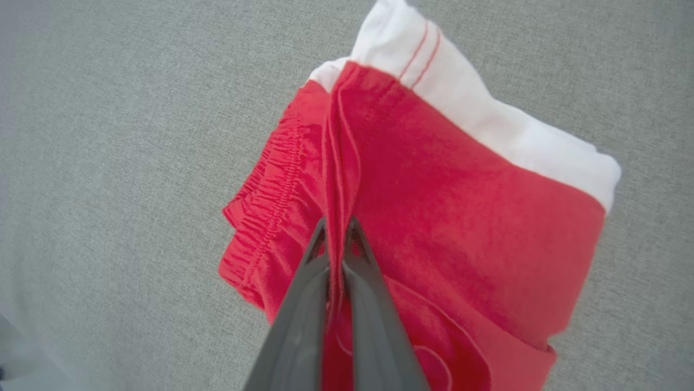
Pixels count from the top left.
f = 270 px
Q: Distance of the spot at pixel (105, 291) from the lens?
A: 19.2 cm
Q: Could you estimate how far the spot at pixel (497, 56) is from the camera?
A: 15.4 cm
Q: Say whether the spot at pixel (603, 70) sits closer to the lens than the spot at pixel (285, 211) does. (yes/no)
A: no
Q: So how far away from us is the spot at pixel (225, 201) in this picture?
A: 17.1 cm
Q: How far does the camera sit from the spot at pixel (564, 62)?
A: 14.8 cm
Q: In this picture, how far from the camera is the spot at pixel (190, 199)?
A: 17.7 cm
